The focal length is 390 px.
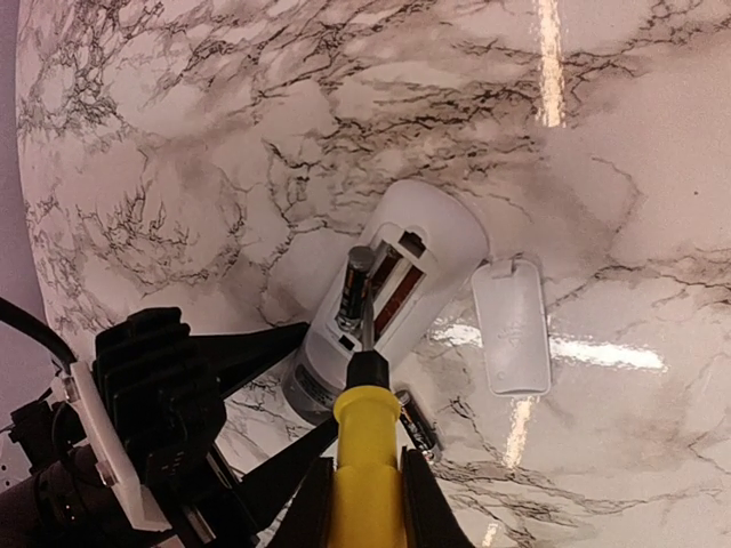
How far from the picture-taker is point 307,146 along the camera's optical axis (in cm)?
17.6

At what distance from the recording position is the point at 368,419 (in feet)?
0.313

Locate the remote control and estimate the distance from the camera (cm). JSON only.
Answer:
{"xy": [428, 240], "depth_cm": 14.3}

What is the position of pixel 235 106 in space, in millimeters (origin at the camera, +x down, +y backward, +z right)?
(-87, -190, -64)

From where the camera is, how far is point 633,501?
0.140m

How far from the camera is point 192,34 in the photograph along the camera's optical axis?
19.1 centimetres

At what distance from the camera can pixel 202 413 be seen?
7.8 centimetres

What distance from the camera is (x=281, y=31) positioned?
164 millimetres

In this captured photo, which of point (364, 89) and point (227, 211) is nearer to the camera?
point (364, 89)

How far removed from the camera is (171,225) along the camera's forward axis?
0.243m

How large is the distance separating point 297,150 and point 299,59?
1.72 inches

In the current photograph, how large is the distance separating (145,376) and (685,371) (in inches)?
7.33

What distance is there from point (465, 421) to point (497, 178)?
113mm

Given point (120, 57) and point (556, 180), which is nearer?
point (556, 180)

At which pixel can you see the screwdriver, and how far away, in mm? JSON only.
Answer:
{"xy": [366, 435], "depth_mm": 91}

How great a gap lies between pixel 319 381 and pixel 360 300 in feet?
0.169

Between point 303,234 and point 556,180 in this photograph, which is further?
point 303,234

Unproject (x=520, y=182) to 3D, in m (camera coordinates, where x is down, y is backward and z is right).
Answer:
(-0.033, -0.135, 0.061)

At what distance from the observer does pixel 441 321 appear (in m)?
0.167
